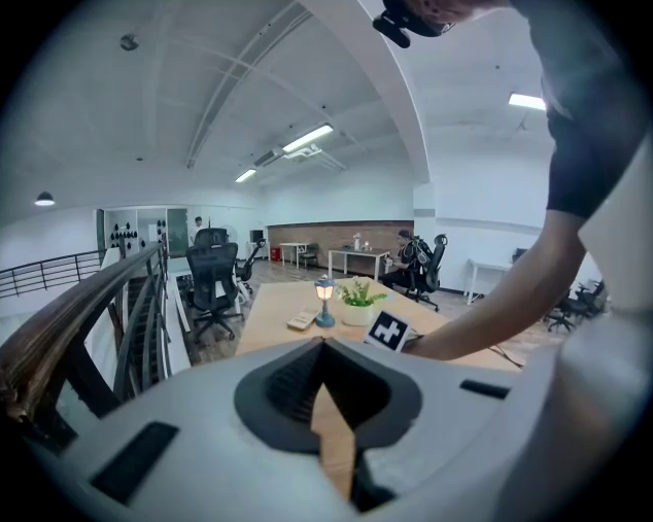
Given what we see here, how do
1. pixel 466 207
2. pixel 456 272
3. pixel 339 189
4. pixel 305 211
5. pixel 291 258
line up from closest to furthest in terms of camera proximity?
1. pixel 466 207
2. pixel 456 272
3. pixel 339 189
4. pixel 305 211
5. pixel 291 258

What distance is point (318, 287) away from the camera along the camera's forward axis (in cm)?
53.2

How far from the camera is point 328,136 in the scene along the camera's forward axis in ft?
9.170

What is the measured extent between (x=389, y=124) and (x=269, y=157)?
248.0 centimetres

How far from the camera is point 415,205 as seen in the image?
2.630 m

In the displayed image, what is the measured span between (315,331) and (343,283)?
1.938 ft

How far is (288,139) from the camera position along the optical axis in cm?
300.3

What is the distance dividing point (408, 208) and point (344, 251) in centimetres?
169.5

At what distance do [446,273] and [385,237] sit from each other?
1.539 meters

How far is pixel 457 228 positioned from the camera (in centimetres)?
248.3

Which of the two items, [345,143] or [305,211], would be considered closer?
[345,143]

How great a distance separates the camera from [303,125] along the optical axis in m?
2.520

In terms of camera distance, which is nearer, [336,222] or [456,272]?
[456,272]

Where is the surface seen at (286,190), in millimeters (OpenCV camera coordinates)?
(-1326, -2349, 4850)

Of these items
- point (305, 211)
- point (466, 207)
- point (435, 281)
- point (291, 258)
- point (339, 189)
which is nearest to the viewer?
point (435, 281)

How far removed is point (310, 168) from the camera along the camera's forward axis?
4.193 meters

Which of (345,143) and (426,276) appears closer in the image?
(426,276)

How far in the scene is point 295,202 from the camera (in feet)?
15.552

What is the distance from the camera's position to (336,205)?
13.044 feet

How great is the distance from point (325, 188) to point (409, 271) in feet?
10.444

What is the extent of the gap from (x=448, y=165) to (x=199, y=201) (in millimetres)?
6470

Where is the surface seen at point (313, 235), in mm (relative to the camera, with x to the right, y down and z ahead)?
(-387, -777, 4612)

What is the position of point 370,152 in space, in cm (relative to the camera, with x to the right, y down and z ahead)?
(104.7, -259.5, 320.5)
